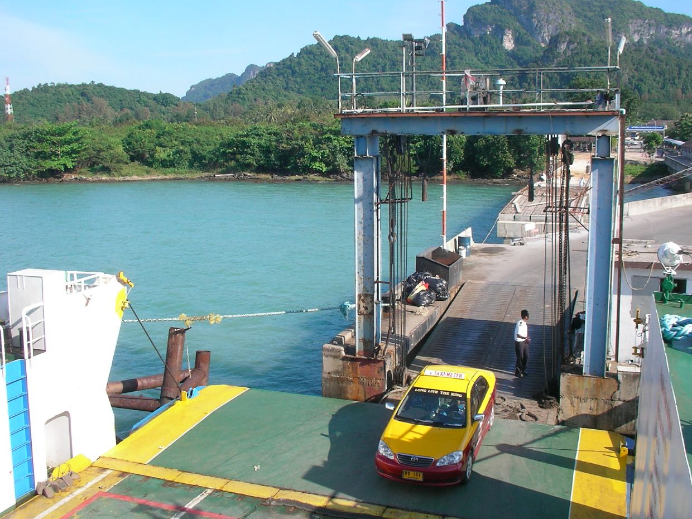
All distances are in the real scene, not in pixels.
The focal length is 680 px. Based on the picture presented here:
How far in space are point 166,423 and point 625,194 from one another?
54222mm

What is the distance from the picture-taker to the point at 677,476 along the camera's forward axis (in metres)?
4.07

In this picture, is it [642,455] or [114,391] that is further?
[114,391]

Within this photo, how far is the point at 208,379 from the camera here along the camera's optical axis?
18286 mm

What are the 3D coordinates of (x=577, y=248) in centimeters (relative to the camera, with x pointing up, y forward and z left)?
(47, 2792, -950)

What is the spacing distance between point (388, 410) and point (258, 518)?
3914 millimetres

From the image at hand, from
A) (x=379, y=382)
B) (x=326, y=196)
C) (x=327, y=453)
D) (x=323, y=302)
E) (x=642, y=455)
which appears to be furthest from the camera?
(x=326, y=196)

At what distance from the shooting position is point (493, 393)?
1115cm

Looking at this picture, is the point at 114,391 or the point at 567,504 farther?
the point at 114,391

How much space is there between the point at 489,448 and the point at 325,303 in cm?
1623

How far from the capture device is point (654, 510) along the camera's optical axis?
16.6ft

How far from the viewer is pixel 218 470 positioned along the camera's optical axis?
1018 centimetres

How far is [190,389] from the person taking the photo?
1354 centimetres

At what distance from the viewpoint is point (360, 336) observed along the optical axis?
12.8 metres

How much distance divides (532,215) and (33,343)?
30531 mm

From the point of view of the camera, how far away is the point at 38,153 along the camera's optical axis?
7540 centimetres

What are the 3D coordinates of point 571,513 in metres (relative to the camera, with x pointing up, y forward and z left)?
(-3.29, 8.80, -2.91)

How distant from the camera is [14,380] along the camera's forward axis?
9621 mm

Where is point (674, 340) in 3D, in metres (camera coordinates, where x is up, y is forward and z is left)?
(-0.79, 6.69, -3.23)

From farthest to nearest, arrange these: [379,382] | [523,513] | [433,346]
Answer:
[433,346]
[379,382]
[523,513]

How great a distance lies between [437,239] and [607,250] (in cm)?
2809

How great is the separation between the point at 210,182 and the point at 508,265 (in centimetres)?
5559
